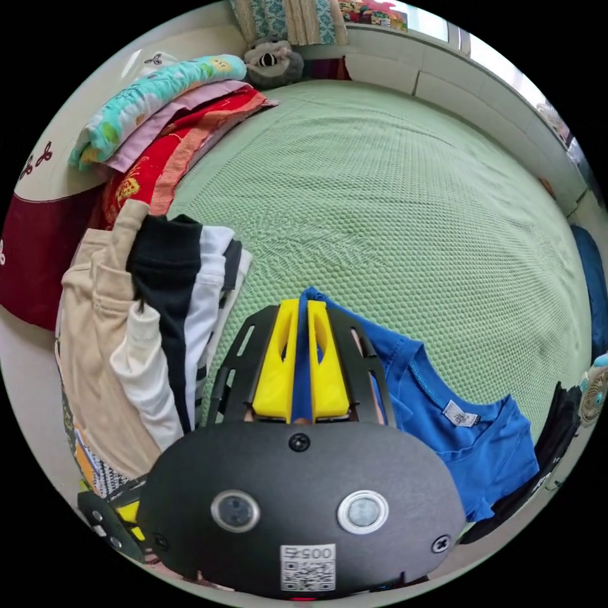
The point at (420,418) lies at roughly 14 centimeters from the camera.
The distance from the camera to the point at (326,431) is 5 centimeters.
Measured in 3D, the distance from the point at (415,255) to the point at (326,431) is 20 centimeters.
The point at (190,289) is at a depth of 13 centimeters.
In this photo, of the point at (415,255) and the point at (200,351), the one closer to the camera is the point at (200,351).
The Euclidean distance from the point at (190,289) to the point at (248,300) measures 7 centimeters.
